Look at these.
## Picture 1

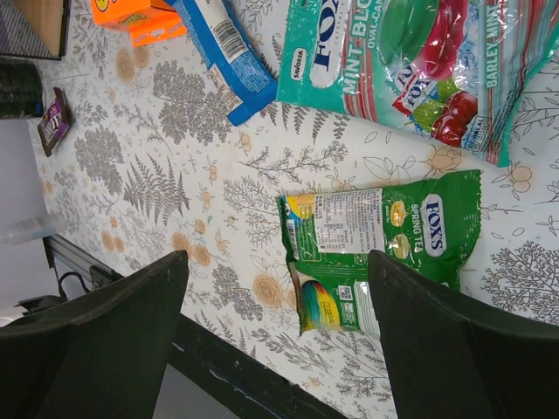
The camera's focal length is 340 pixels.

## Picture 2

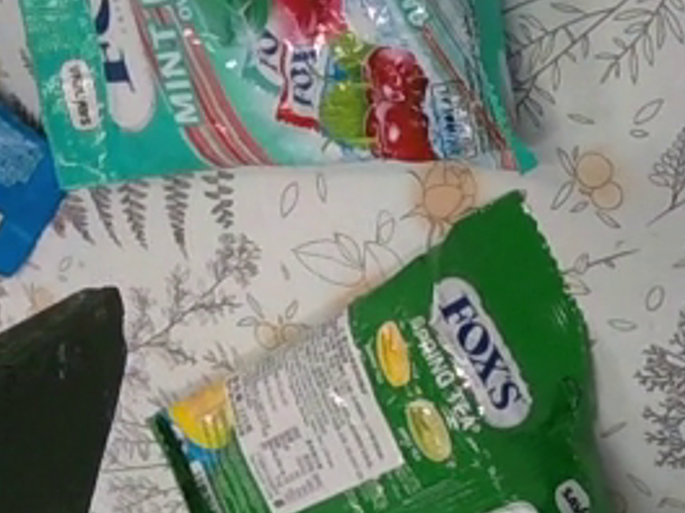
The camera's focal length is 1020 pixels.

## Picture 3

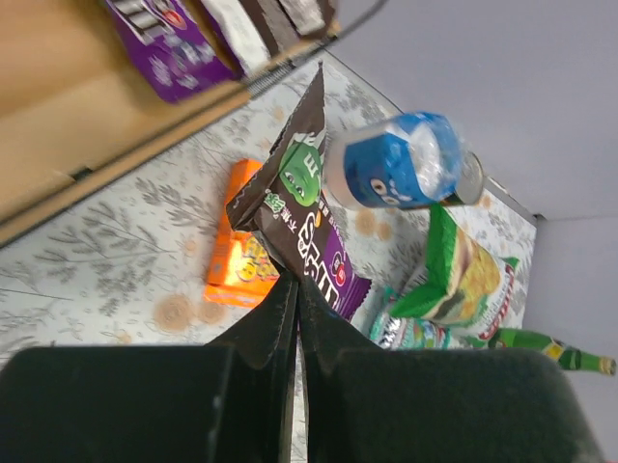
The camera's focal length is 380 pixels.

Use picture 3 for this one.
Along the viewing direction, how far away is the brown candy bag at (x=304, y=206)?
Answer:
~137 mm.
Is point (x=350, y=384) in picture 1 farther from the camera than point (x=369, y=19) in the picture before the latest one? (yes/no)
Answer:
Yes.
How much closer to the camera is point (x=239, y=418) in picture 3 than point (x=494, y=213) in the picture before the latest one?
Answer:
242 mm.
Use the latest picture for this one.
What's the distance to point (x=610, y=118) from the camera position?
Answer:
~506 mm.
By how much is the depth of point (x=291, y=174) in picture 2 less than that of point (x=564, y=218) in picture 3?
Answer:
530 mm.
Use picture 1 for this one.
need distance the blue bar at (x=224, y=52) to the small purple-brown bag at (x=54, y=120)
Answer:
~414 mm.
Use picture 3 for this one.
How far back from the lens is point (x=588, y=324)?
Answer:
~750 mm.
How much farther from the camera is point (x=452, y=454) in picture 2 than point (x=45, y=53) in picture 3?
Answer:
97 mm.
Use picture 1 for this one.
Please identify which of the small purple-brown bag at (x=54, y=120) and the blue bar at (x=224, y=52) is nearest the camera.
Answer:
The blue bar.
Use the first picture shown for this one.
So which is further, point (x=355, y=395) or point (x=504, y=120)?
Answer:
Point (x=355, y=395).
